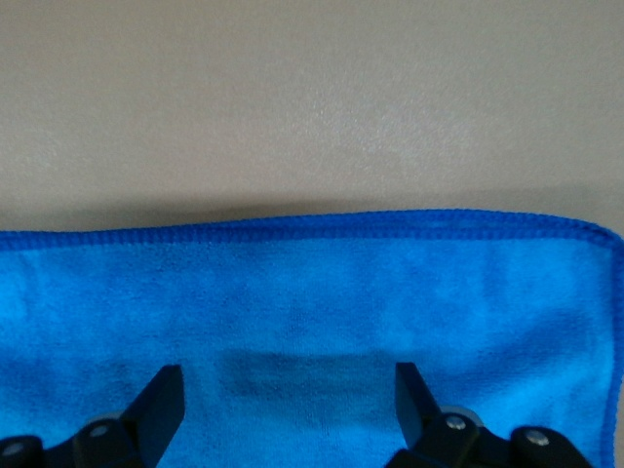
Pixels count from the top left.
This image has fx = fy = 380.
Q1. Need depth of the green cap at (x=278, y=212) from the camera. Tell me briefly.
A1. I don't see the green cap anywhere in the frame.

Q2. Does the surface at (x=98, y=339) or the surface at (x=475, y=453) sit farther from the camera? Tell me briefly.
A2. The surface at (x=98, y=339) sits farther back.

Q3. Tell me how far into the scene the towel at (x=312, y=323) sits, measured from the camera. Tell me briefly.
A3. It's 156 mm away.

